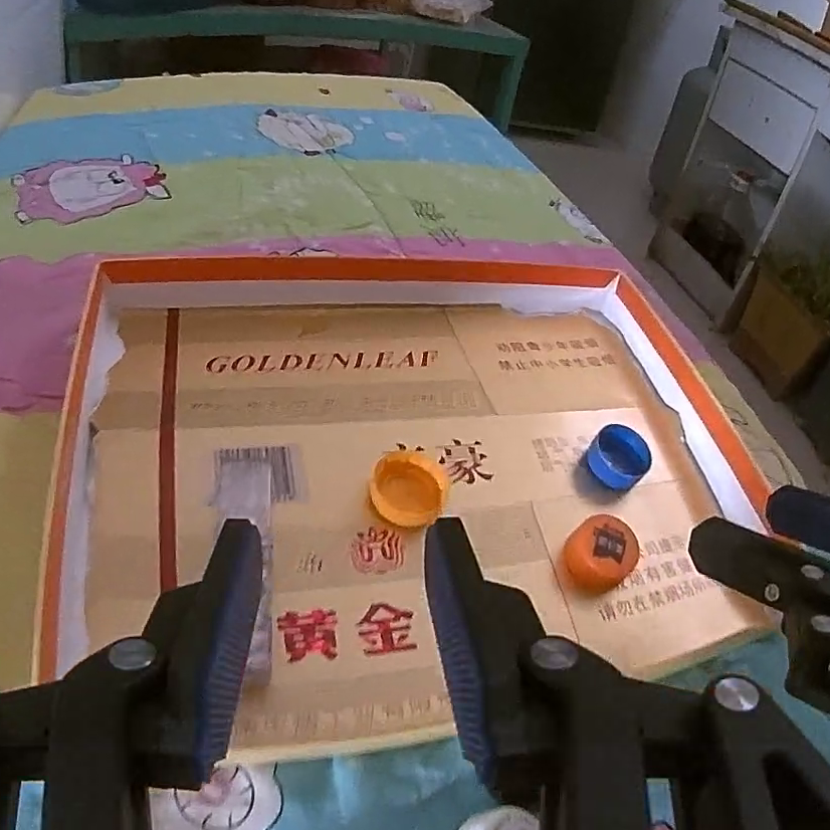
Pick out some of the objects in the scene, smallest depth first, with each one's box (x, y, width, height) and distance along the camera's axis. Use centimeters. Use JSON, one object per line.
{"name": "orange bottle cap", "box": [562, 514, 78, 80], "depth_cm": 22.2}
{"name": "orange bottle cap", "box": [369, 451, 79, 78], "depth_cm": 23.8}
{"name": "shallow cardboard box", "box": [34, 256, 735, 502], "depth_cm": 25.2}
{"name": "blue bottle cap", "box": [585, 424, 67, 68], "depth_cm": 26.9}
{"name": "green wooden bench", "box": [64, 5, 466, 127], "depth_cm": 95.2}

